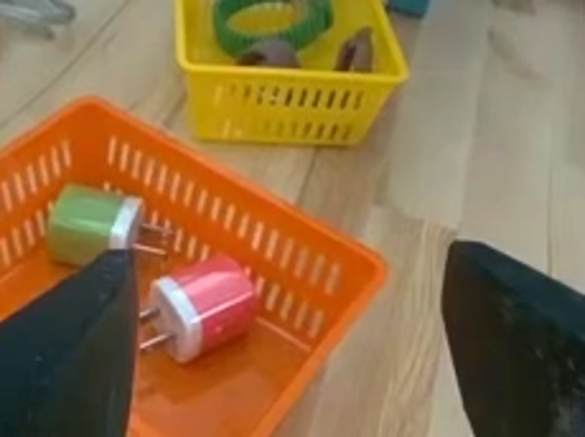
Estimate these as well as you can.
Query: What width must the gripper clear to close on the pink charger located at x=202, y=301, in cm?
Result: 4.1 cm.
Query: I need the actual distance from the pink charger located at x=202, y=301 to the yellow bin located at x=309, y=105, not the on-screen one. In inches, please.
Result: 5.5 in.
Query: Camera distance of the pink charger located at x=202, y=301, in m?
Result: 0.317 m.
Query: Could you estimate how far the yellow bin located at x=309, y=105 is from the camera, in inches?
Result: 16.5 in.
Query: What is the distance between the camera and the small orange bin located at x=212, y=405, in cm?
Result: 31.6 cm.
